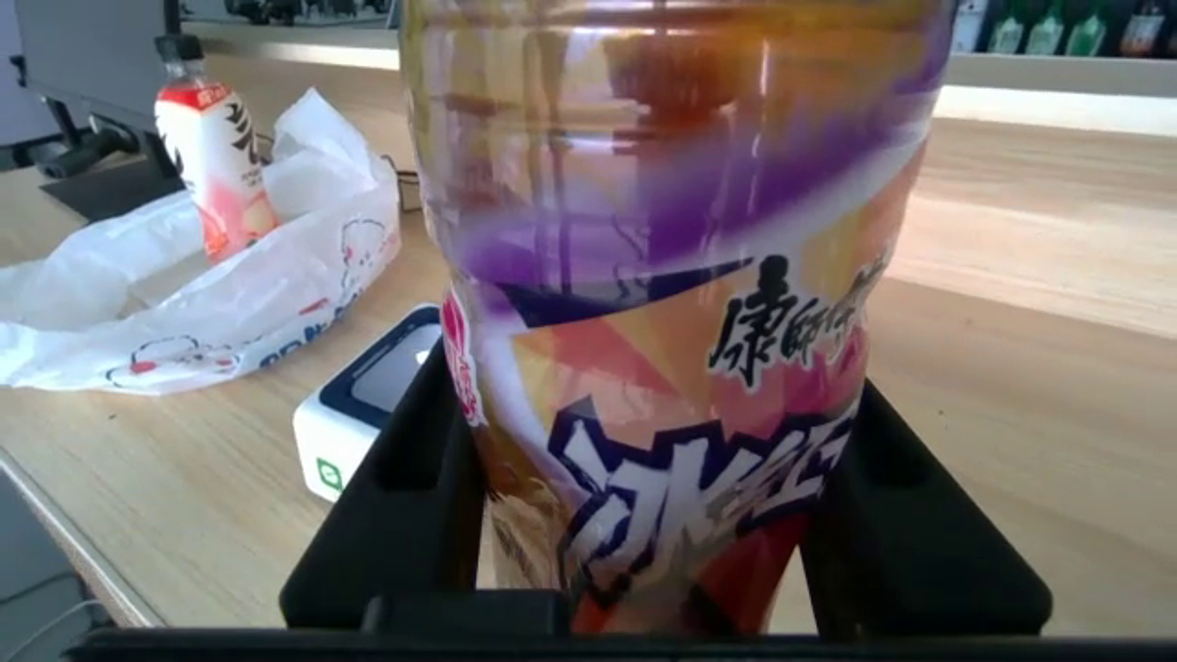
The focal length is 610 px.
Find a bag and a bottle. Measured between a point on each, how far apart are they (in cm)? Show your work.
Bag: at (129, 320), depth ≈ 38.2 cm
Bottle: at (203, 113), depth ≈ 45.5 cm
Offset across the image ≈ 15.9 cm
Depth offset = 45.5 − 38.2 = 7.3 cm
Total distance = √(offset across the image² + depth offset²) = √(15.9² + 7.3²) = 17.5 cm
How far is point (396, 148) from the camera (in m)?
0.79
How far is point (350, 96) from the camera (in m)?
0.79
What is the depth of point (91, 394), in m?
0.42
